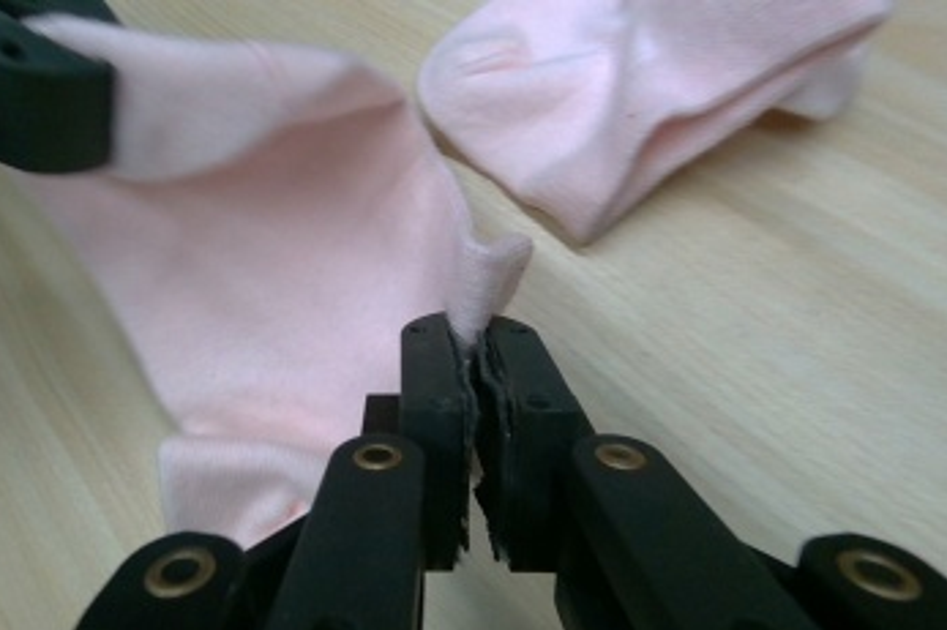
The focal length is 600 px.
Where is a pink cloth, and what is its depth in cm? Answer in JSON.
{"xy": [268, 290], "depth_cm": 12.4}
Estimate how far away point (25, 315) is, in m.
0.161
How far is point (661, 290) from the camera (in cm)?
12.3
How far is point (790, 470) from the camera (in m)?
0.105
